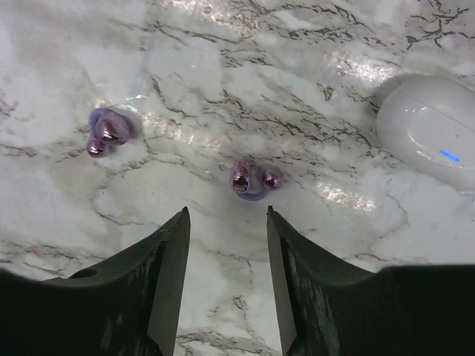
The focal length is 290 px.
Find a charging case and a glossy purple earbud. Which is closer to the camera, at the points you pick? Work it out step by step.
Charging case: at (426, 118), depth ≈ 12.5 cm
Glossy purple earbud: at (109, 130), depth ≈ 15.7 cm
Depths: 12.5 < 15.7
Answer: charging case
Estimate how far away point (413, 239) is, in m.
0.17
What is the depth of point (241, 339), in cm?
22.0
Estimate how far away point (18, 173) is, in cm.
19.3
